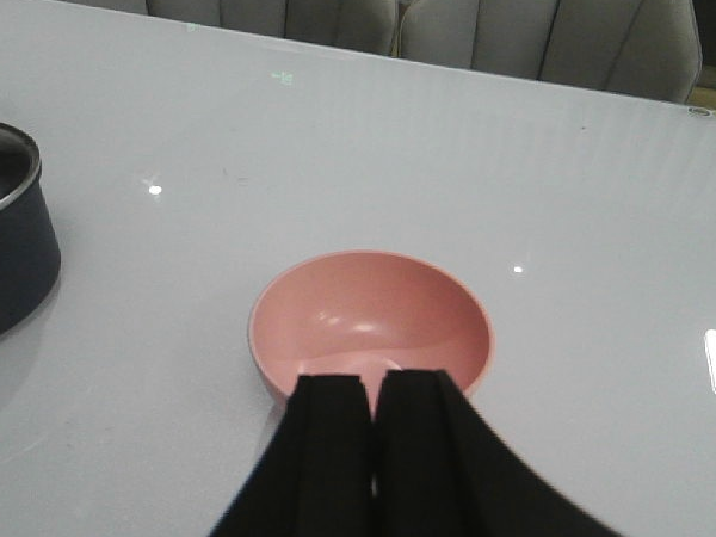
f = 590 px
Please tell me the depth of the point at <326, 69> as seen from the camera.
Answer: 80.6 centimeters
From this vantage point, how far off is the point at <538, 260>?
Answer: 49.0 centimeters
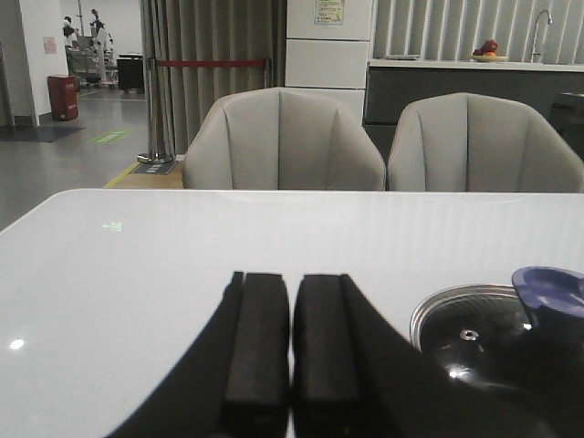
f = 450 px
Please tell me the depth of the point at <458, 178> as seen from the camera.
Answer: 119.6 centimeters
From this vantage point, how far off is the point at <558, 319>?
Answer: 25.4 centimeters
